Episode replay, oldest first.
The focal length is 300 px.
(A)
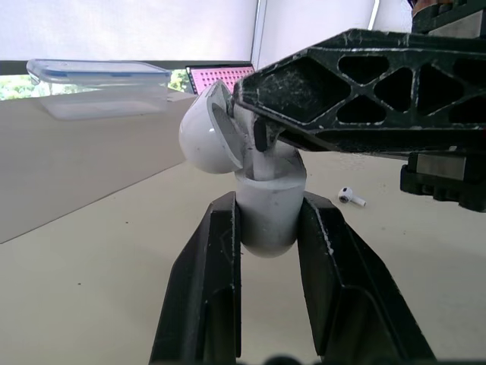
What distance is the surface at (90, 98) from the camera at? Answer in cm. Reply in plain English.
Estimated at 43.5 cm.
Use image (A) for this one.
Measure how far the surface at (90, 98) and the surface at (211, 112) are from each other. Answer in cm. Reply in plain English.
Straight line: 43.7 cm.
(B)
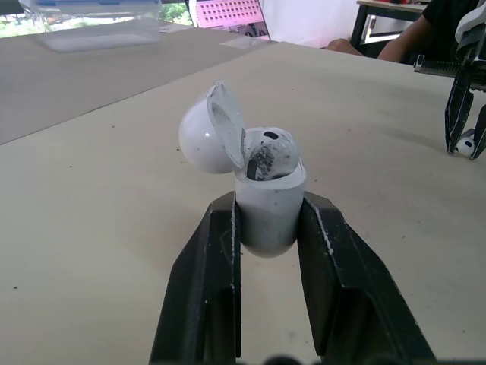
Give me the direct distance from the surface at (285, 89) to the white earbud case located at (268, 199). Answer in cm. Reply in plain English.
approx 32.4 cm
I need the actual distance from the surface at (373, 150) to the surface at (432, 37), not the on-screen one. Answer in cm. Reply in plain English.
Roughly 88.5 cm.
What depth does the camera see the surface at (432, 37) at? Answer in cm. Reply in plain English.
I'd say 89.6 cm.
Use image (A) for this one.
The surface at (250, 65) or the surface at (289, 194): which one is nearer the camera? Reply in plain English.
It looks like the surface at (289, 194) is nearer.
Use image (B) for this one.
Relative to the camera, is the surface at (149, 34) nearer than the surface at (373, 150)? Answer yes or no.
no
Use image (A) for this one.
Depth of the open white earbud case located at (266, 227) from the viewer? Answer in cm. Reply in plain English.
Depth: 8.0 cm.
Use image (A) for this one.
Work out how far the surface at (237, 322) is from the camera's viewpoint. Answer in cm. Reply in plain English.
6.3 cm.
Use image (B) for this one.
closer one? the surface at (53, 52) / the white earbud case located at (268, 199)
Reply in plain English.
The white earbud case located at (268, 199) is the nearer one.
